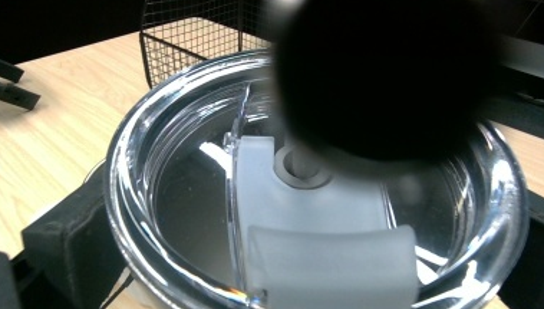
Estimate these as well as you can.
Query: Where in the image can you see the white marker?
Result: I don't see a white marker.
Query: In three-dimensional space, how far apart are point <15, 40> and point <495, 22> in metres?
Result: I'd say 2.107 metres.
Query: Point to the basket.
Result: <191, 28>
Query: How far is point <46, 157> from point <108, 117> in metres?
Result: Best guess: 0.095 metres.
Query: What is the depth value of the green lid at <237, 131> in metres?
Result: I can't tell, because I don't see any green lid.
